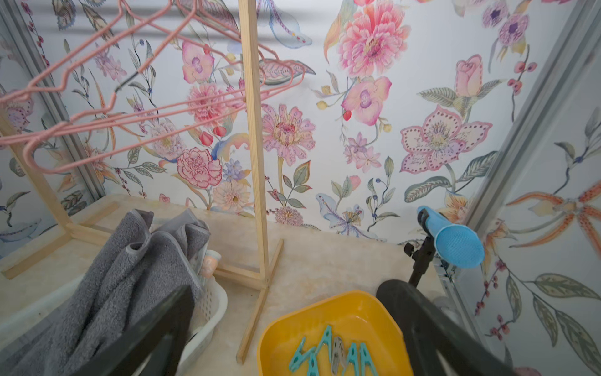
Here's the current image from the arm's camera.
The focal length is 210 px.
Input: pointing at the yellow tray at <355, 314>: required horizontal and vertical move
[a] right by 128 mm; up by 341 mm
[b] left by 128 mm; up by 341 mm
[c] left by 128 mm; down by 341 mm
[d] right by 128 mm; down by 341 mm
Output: [d] right by 128 mm; down by 341 mm
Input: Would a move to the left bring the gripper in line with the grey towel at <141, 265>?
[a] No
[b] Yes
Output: [b] Yes
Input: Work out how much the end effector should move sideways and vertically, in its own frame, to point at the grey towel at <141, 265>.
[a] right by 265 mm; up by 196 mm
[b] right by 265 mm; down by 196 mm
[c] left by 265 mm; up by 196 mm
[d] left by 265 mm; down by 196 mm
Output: [d] left by 265 mm; down by 196 mm
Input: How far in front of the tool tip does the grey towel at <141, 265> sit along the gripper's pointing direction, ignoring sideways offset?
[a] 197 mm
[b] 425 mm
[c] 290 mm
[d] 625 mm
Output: [a] 197 mm
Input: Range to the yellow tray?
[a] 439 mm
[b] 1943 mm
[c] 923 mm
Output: [a] 439 mm
